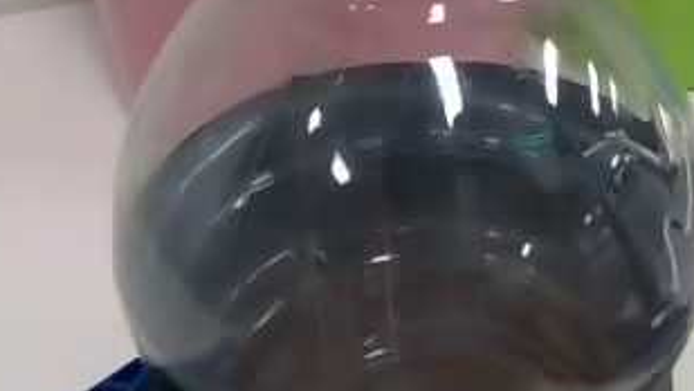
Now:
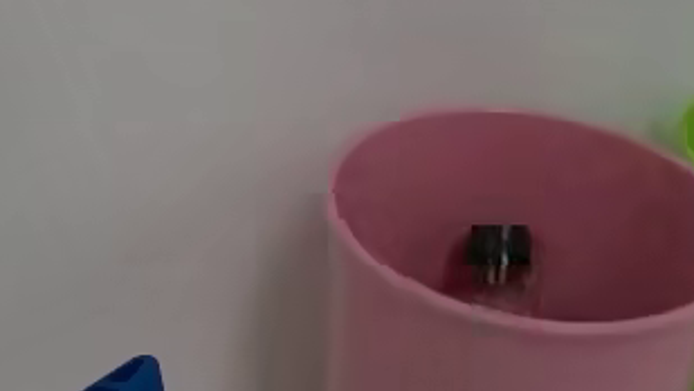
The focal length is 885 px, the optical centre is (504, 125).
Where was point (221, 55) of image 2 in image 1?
out of view
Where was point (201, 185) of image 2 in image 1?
out of view
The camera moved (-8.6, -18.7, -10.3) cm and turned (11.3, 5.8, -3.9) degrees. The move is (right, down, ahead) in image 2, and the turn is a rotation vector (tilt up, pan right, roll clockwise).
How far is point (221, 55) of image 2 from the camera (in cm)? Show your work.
Same point in image 1: out of view, so can't triangulate
Estimated depth: about 37.5 cm
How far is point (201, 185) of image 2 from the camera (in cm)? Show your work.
Same point in image 1: out of view, so can't triangulate
Estimated depth: about 39.5 cm
